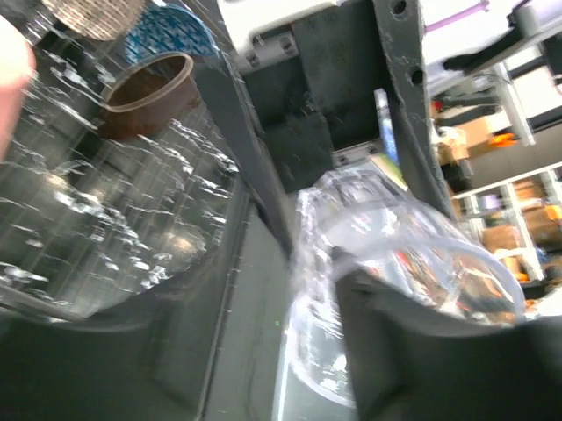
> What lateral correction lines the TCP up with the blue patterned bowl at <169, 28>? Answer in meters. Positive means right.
-0.14
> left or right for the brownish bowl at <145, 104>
left
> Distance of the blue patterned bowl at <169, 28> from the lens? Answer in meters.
0.41
